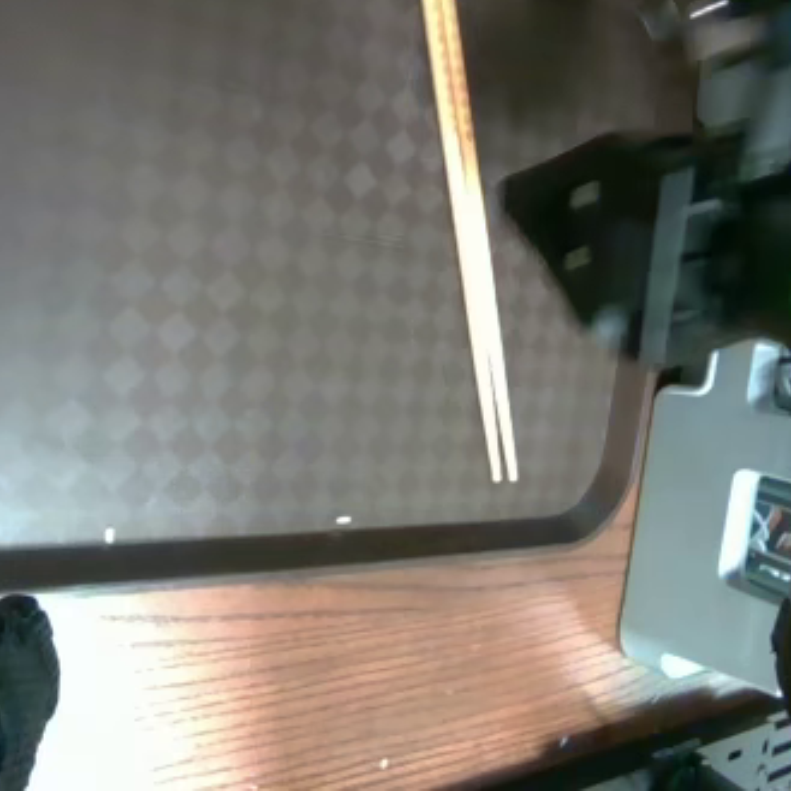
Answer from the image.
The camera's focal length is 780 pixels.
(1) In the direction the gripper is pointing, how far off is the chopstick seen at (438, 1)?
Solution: about 30.3 centimeters
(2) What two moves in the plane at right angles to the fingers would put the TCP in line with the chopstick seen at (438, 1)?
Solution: right: 1.3 centimeters / up: 6.3 centimeters
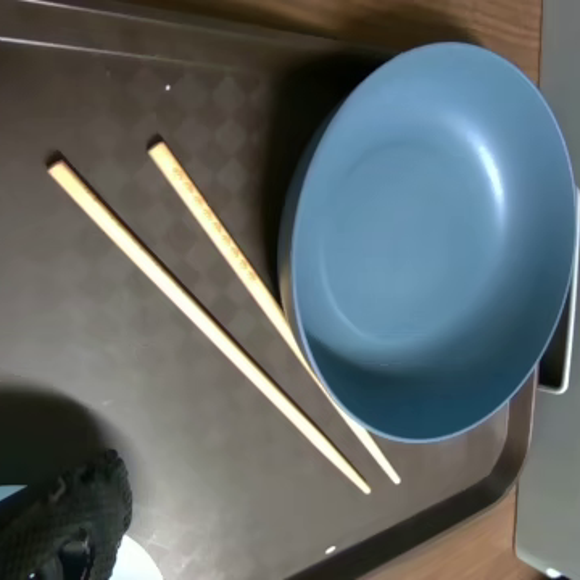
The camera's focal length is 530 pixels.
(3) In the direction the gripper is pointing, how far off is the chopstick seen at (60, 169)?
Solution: about 12.5 centimeters
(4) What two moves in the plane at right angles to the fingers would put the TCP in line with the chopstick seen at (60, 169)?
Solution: left: 11.5 centimeters / up: 2.7 centimeters
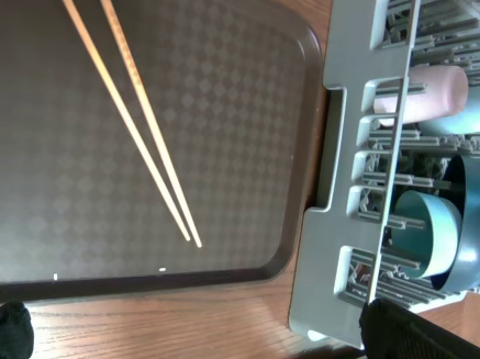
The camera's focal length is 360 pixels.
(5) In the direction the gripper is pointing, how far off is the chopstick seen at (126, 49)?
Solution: about 25.5 centimeters
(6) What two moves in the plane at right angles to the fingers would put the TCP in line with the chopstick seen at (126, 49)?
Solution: left: 5.7 centimeters / up: 4.9 centimeters
